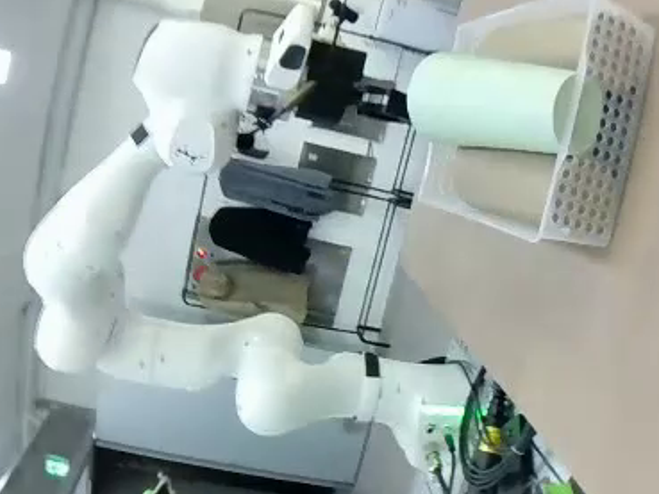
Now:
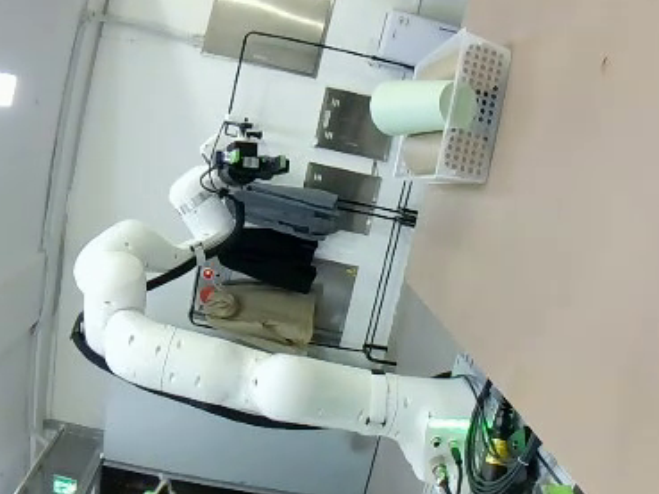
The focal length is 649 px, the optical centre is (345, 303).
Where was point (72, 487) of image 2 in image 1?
[64, 467]
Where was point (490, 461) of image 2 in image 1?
[483, 449]
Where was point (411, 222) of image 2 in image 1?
[406, 203]
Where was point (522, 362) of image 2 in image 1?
[520, 351]
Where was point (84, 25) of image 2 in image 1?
[79, 2]
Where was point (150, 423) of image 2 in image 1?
[143, 403]
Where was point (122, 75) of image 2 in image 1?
[117, 53]
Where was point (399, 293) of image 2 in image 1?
[392, 276]
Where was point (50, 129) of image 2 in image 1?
[44, 107]
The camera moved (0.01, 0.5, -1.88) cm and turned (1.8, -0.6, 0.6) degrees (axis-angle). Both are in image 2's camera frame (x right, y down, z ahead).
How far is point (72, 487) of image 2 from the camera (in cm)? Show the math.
Match in image 1: (64, 467)
Lens distortion: too large to triangulate
Estimated depth ~ 399.0 cm
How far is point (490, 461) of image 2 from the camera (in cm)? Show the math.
Match in image 1: (483, 449)
Lens distortion: small
Without the rotation = (483, 449) rotated by (-1.8, 0.6, -0.6) degrees = (493, 469)
Parallax in y = 469 - 461 = 8 px, too small to triangulate
Estimated depth ~ 93.2 cm
